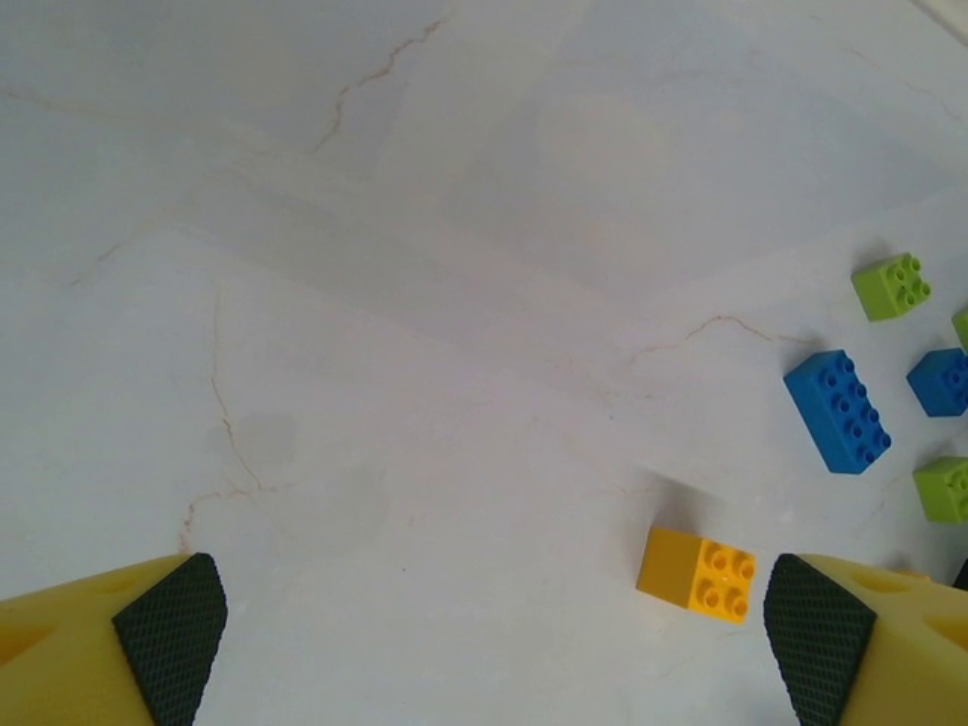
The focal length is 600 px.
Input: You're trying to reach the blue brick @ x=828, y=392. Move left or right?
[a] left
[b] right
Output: b
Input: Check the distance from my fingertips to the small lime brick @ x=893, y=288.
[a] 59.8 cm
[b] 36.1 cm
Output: b
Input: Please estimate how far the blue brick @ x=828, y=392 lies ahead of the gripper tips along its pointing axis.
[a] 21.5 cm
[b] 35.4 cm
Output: a
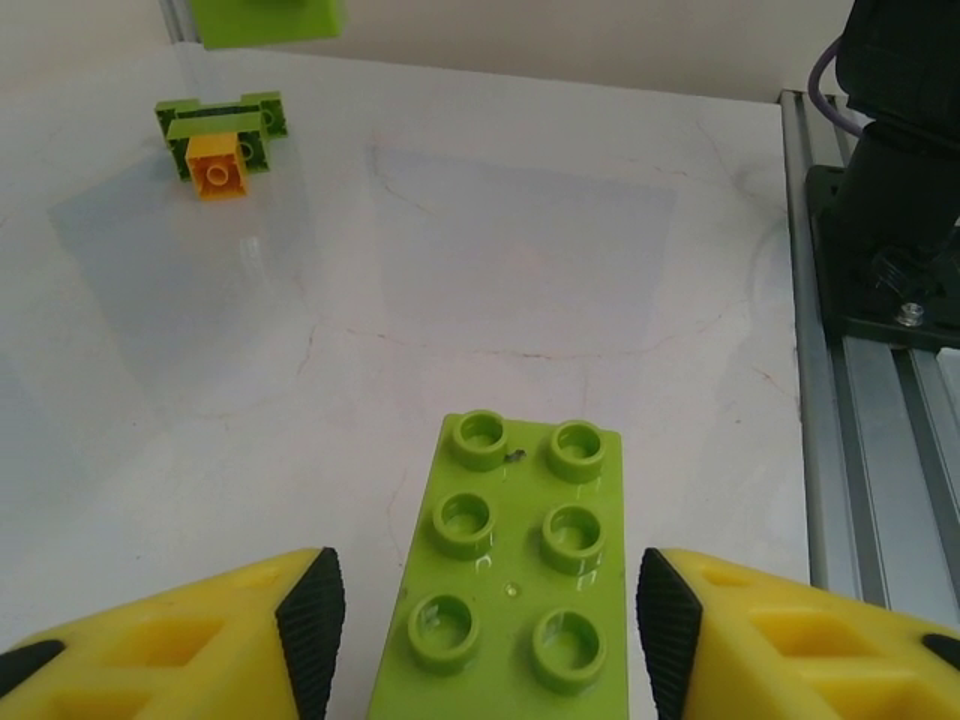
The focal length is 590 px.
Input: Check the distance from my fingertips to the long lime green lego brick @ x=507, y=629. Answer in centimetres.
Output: 1.5 cm
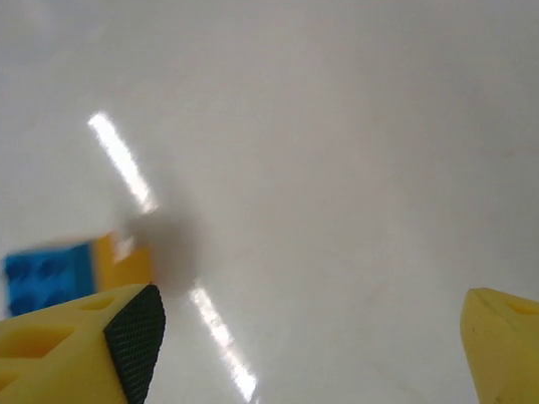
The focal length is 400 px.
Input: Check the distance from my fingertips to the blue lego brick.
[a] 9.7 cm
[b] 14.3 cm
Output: b
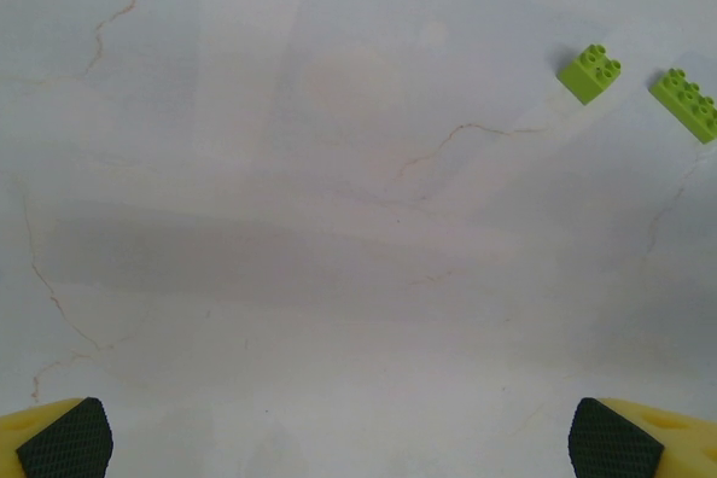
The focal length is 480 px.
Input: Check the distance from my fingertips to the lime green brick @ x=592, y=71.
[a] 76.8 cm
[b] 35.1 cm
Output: b
